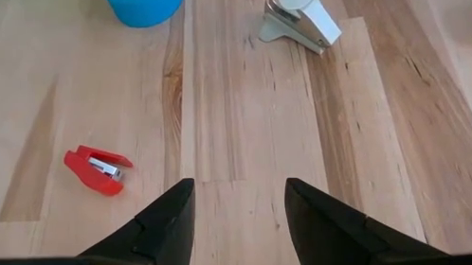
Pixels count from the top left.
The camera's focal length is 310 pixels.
Is the small red stapler narrow enough to fit in a gripper that opens to 1.3 inches? Write 1 for yes and 0 for no. 1
With respect to the blue tape roll at x=145, y=8, what is the relative position of the small red stapler at x=92, y=162 along the camera's left/right, up/down and forward/back axes? Give it in inches. Positive means right and down and forward. (-0.9, 4.5, -1.7)
